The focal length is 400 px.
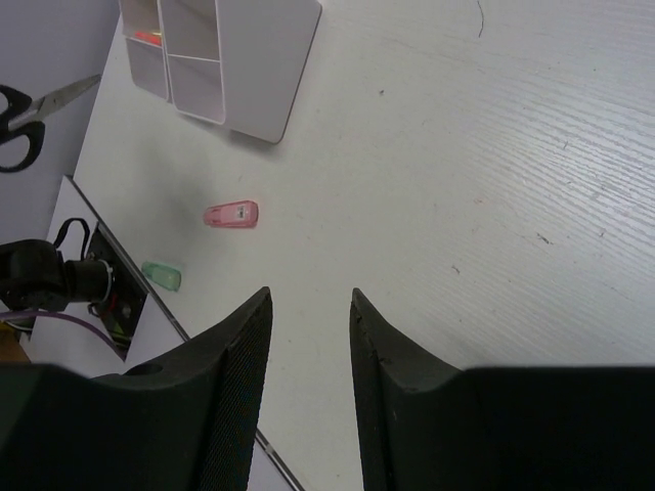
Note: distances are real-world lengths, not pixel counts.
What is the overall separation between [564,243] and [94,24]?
80.1cm

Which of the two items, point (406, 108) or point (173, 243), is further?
point (173, 243)

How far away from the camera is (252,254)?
0.428 meters

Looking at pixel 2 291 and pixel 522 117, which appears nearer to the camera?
pixel 522 117

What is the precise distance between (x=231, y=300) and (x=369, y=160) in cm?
22.0

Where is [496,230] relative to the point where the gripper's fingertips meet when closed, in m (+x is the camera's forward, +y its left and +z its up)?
(0.126, -0.123, 0.031)

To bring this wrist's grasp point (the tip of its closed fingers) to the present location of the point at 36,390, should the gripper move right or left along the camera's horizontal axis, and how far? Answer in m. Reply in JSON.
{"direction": "left", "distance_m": 0.018}

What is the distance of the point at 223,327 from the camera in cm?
10.5

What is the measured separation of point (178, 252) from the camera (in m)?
0.516

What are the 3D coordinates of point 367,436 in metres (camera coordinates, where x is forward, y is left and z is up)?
(0.088, -0.009, -0.041)

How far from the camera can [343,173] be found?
1.179 ft

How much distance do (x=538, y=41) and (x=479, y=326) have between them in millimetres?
197

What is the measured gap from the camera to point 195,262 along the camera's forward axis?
0.490 m

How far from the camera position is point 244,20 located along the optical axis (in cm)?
32.8

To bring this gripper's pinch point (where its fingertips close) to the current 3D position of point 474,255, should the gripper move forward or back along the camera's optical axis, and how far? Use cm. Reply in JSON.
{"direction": "forward", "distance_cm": 13.4}

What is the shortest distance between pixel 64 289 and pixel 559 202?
0.572 m

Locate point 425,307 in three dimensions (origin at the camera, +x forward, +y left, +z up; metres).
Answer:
(0.304, -0.074, -0.042)

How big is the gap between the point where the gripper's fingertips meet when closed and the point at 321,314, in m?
0.220

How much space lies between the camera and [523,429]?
0.101ft

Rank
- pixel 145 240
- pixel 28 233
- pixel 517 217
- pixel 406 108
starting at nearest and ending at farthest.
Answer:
pixel 517 217 → pixel 406 108 → pixel 145 240 → pixel 28 233

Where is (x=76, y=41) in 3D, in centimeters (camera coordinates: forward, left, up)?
(67.8, 43.1, 36.0)

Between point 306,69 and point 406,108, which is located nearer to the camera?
point 406,108

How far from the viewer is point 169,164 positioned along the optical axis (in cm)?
54.3

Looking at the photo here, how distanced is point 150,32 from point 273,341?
0.373 m

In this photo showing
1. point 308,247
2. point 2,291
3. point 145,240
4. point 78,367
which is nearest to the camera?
point 308,247

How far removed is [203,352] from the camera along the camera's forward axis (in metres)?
0.087

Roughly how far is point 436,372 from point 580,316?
21.3 centimetres
